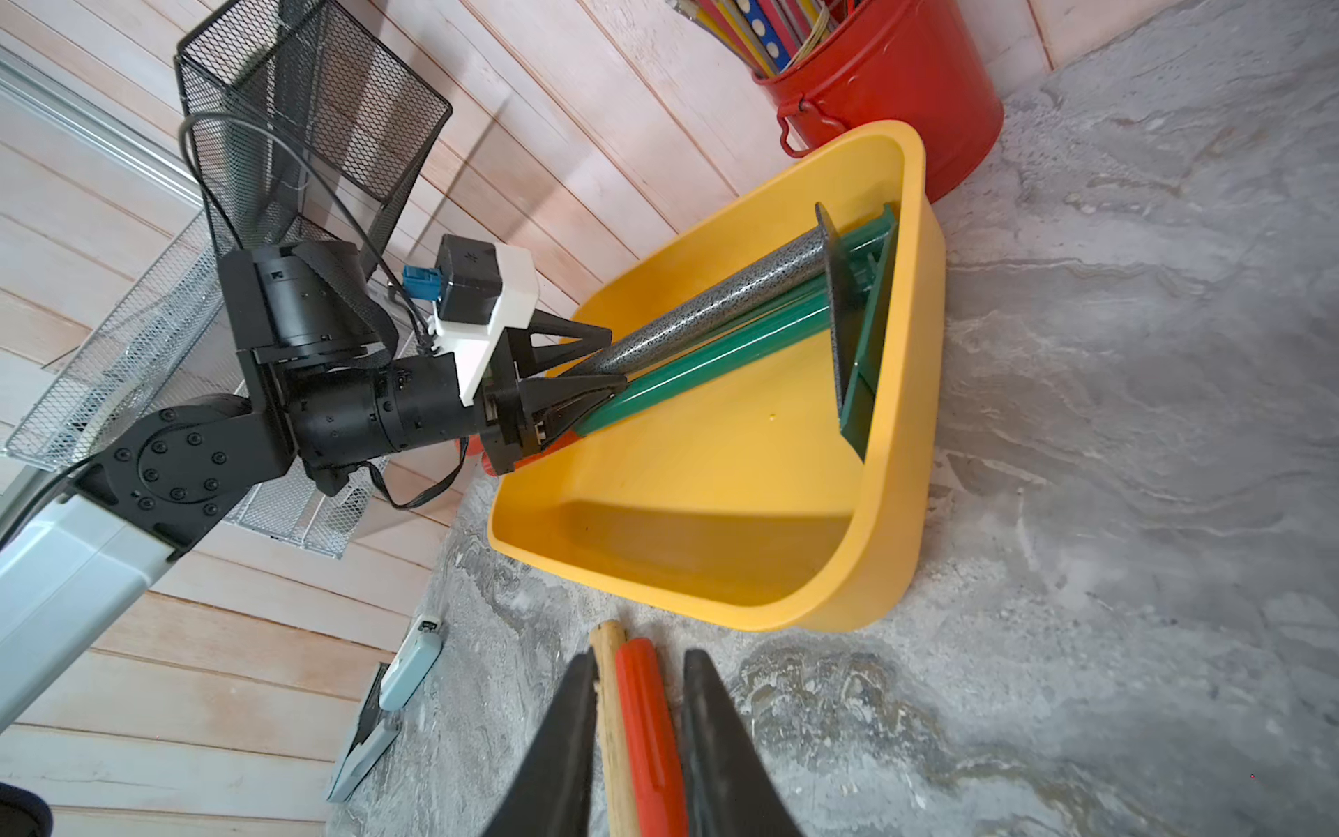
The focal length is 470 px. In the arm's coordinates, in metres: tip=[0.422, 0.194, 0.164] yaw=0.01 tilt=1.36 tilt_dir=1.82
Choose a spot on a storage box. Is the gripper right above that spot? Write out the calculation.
Storage box: pixel (897, 507)
Where the gripper would land: (958, 784)
Offset right in the image ≈ 0.032 m (measured parallel to the ground, though from here the point appears left of the landing spot)
Offset up in the image ≈ 0.067 m
Image right, in the arm's axes = (cos(yaw), sin(yaw)) = (cos(0.01), sin(0.01)) = (1.000, 0.010)
Image up, in the arm's axes = (-sin(yaw), cos(yaw)) = (-0.010, 1.000)
Move = offset right × image right + offset up × image up = 0.032 × (1.000, 0.010) + 0.067 × (-0.010, 1.000) = (0.031, 0.067) m
Target = tip + move = (0.422, 0.194) + (0.031, 0.067) = (0.453, 0.261) m
Distance to move = √(0.031² + 0.067²) = 0.074 m
Lined up (within 0.02 m)? 0.074 ≥ 0.02, so no
